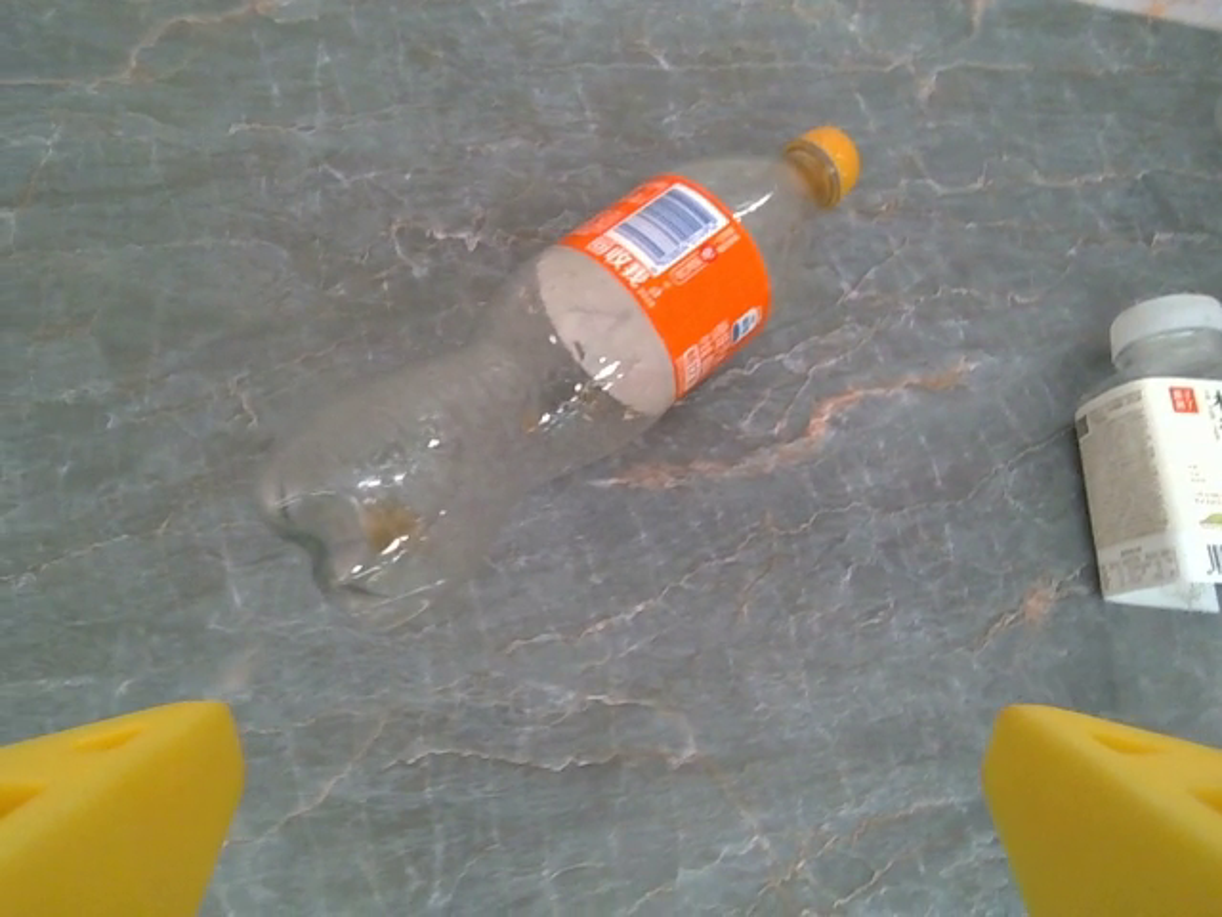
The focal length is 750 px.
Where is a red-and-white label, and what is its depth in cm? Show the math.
Position in the image: (673, 243)
Endpoints: (625, 198), (736, 348)
Size in the image = √((736 − 625)² + (348 − 198)²) = 187 px
Actual size ≈ 6.4 cm
Depth = focal length × actual size / size in the image = 750 × 6.4 / 187 = 25.7 cm
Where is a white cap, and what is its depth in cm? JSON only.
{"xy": [1180, 310], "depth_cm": 30.5}
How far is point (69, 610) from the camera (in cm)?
24.7
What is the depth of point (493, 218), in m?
0.317
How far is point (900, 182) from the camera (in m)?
0.357
